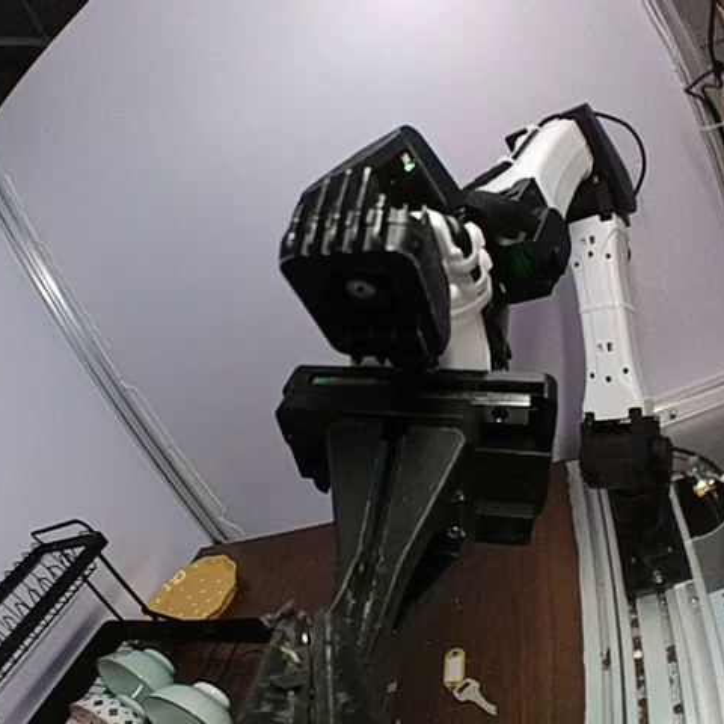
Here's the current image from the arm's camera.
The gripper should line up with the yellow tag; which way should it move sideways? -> right
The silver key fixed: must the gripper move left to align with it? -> no
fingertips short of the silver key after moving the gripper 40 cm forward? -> no
